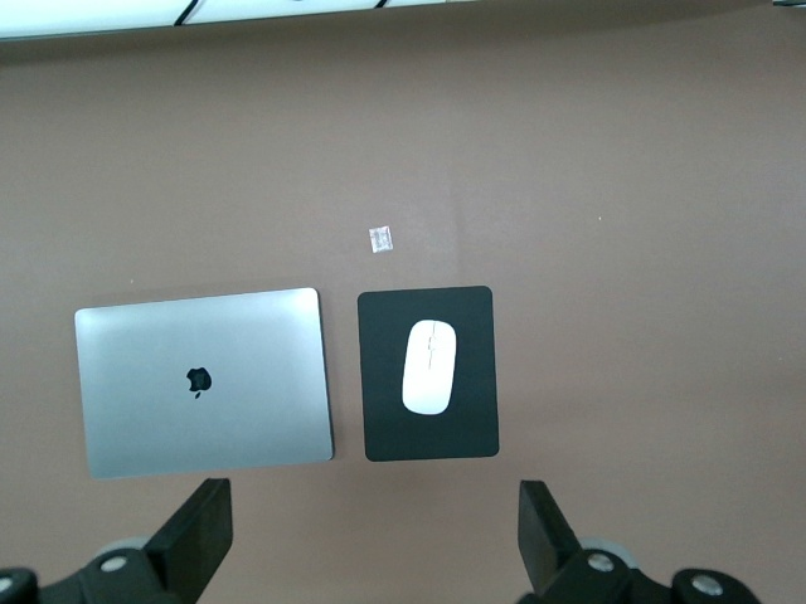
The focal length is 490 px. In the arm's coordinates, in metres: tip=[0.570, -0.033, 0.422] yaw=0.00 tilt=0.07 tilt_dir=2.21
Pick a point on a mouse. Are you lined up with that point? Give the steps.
Mouse: pixel (428, 368)
Going straight down, the gripper lands at: (414, 348)
Error right in the picture ≈ 0.016 m
Error up in the picture ≈ -0.022 m
Picture right, in the arm's axes = (cos(yaw), sin(yaw)) = (cos(0.00), sin(0.00)) = (1.000, 0.000)
Picture up, in the arm's axes = (-sin(yaw), cos(yaw)) = (0.000, 1.000)
Move = error right * picture right + error up * picture up = 0.016 * (1.000, 0.000) + (-0.022) * (0.000, 1.000) = (0.016, -0.022) m
Goal = tip + move = (0.570, -0.033) + (0.016, -0.022) = (0.586, -0.055) m
Distance to move = sqrt(0.016^2 + (-0.022)^2) = 0.027 m
Lined up (within 0.02 m)? 0.027 >= 0.02, so no
